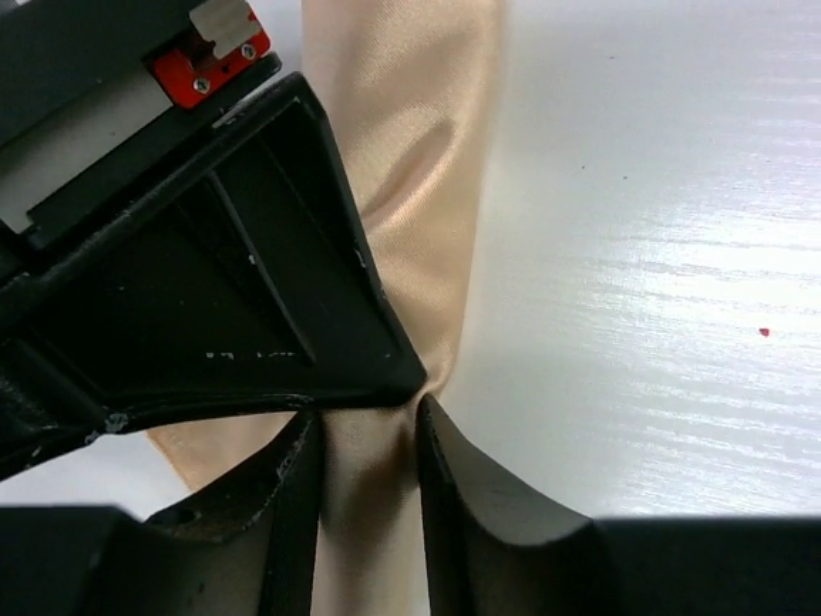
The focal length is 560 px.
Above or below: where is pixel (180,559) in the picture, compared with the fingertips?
Below.
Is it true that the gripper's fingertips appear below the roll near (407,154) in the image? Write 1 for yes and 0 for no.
1.
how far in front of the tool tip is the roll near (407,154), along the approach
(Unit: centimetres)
5 cm forward.
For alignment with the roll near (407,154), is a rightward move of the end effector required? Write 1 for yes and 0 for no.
1
